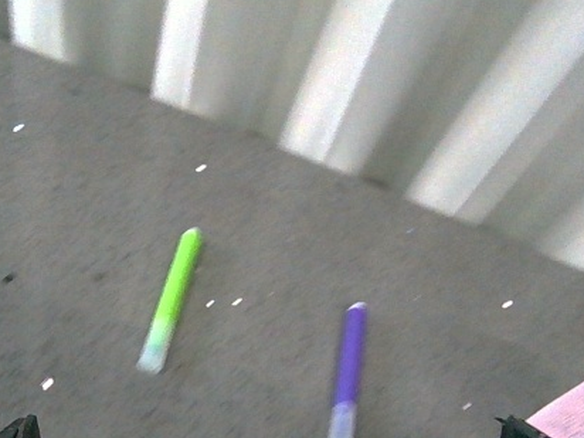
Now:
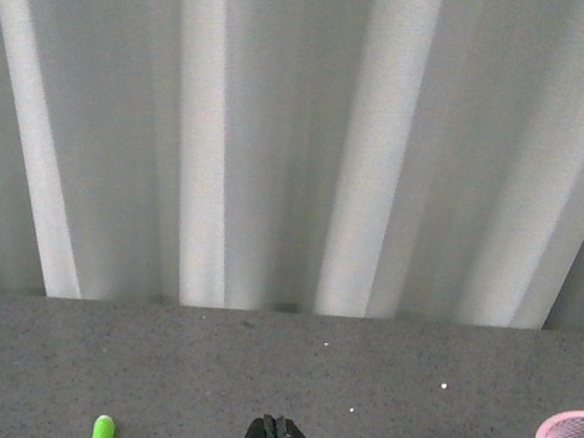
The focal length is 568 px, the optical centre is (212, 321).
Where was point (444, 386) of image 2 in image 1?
[507, 304]
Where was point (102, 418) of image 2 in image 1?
[192, 232]
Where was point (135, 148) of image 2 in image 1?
out of view
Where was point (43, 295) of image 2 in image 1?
[148, 95]
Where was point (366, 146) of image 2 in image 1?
[539, 38]
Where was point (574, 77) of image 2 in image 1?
out of view
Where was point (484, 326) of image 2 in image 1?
[562, 263]
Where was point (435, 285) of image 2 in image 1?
[533, 208]
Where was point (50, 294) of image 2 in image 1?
[156, 95]
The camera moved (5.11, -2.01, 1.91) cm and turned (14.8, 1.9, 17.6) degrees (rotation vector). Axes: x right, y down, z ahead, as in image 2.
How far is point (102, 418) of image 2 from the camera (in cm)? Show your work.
In image 1: (192, 232)
Lens distortion: small
Corrected for the turn = (192, 232) rotated by (-14.8, -1.9, -17.6) degrees = (170, 390)
Shift in x = 170 − 102 = 68 px
Pixels from centre = 170 − 212 = -42 px
Depth = (focal length × move right − pixels from centre × move ahead) / shift = (568 × 5.11 − (-42) × 1.91) / 68 = (2902.48 − (-80.22)) / 68 = 2982.7 / 68 = 43.9 cm
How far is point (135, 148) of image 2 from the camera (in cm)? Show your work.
In image 1: out of view, so can't triangulate
Depth ≈ 53.1 cm
